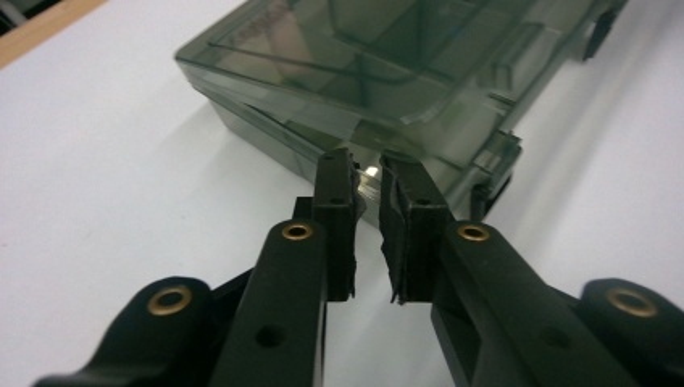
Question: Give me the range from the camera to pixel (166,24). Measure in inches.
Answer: Maybe 10.2 in.

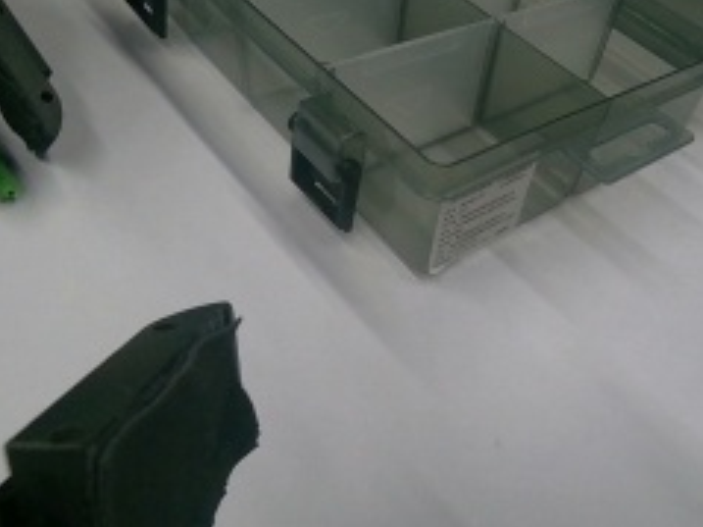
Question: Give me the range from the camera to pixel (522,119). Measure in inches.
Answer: Maybe 8.2 in.

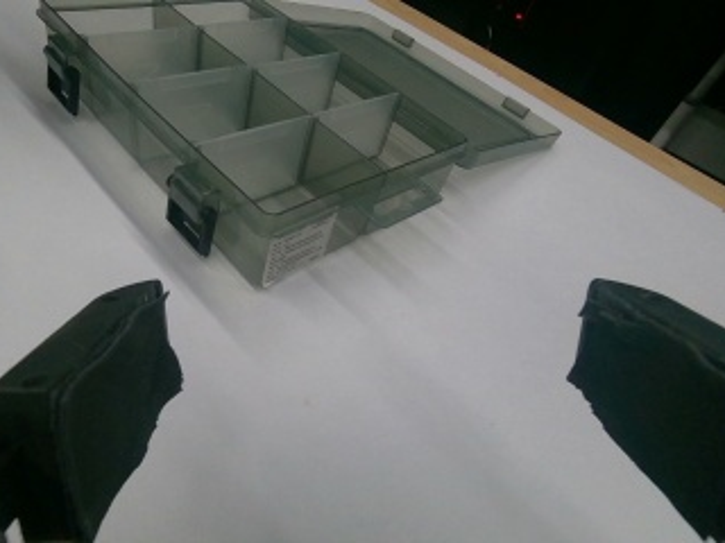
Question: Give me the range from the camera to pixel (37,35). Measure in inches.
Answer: Maybe 11.4 in.

